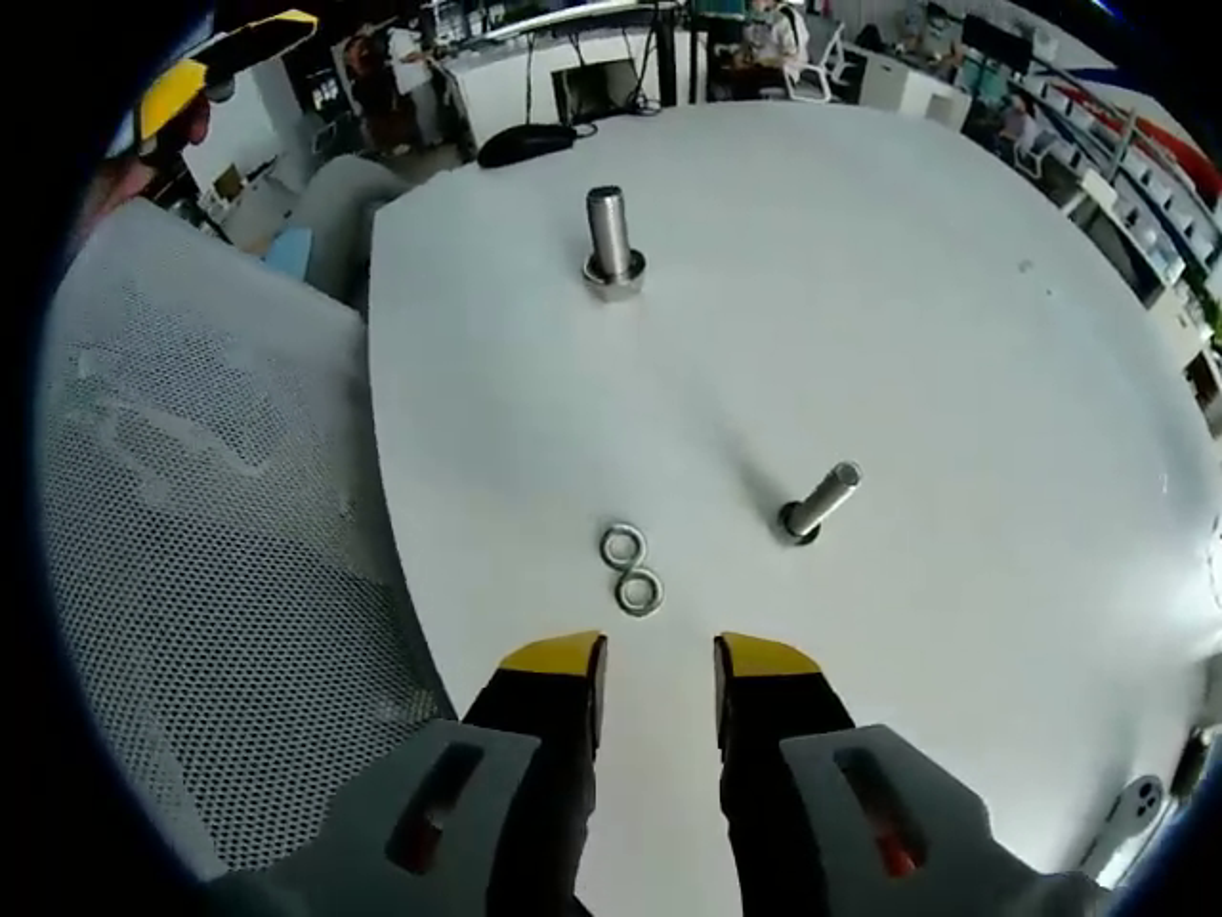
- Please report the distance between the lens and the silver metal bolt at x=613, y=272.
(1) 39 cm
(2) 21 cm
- 2
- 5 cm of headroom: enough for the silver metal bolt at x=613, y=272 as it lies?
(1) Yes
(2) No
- 2
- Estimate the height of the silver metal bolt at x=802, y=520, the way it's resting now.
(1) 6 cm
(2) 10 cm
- 1
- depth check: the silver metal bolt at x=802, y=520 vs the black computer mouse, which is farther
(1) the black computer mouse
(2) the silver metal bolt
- 1
